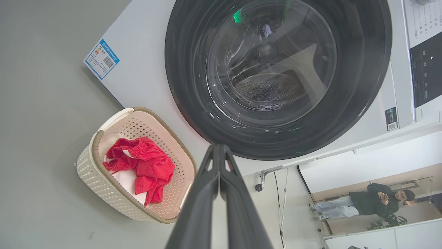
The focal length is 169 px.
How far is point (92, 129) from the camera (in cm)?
45.7
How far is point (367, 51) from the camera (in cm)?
29.3
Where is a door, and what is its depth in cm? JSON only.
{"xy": [362, 86], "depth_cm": 32.0}
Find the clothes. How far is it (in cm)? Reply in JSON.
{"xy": [144, 168], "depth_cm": 42.3}
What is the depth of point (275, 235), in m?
1.29
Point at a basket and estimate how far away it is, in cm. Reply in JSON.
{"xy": [99, 183], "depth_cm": 33.9}
